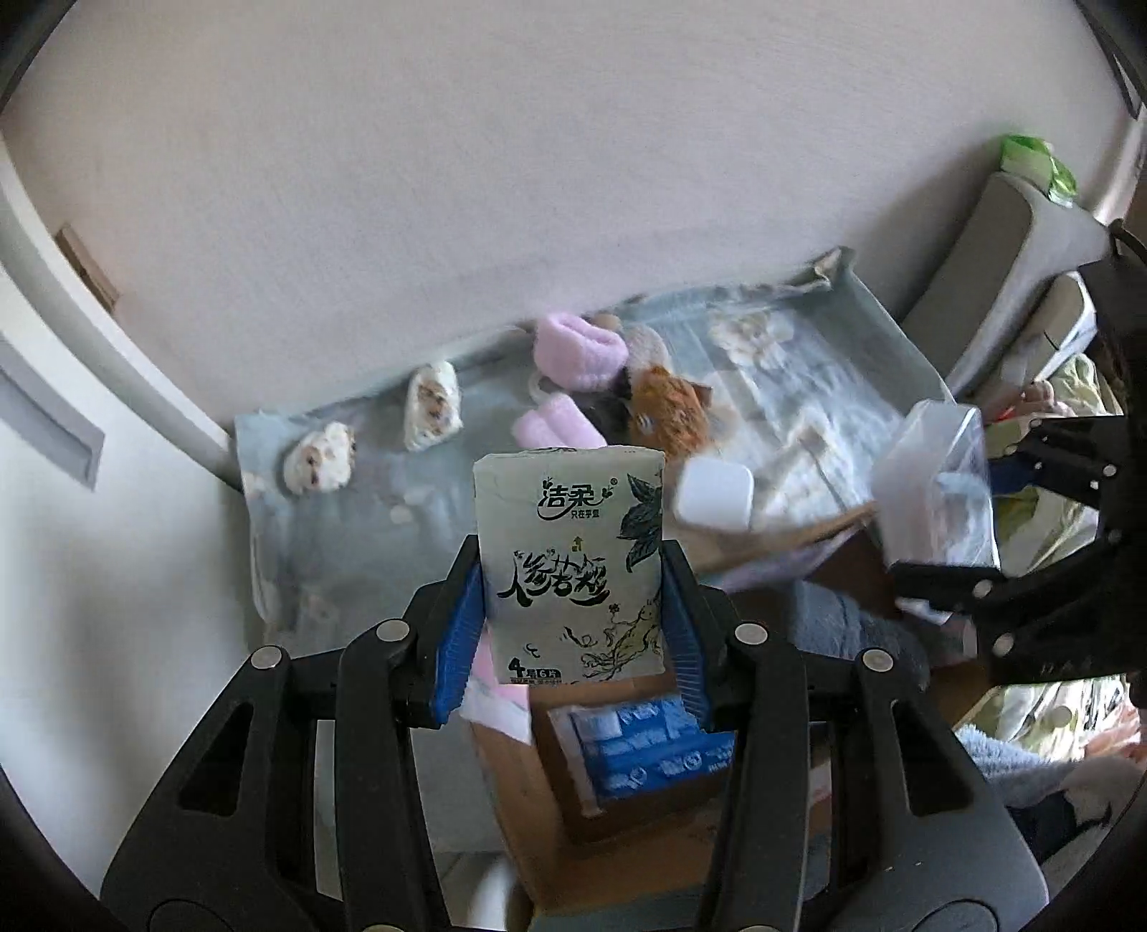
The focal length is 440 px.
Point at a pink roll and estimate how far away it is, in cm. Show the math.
Pixel: (575, 354)
Edge pixels: (535, 336), (617, 372)
Apparent size = sqrt((617 - 535)^2 + (372 - 336)^2) = 90 px
True size ≈ 7.6 cm
Distance = focal length * true size / apparent size = 440 * 7.6 / 90 = 37.2 cm
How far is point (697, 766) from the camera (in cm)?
21.9
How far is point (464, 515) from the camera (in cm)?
35.0
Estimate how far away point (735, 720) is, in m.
0.065
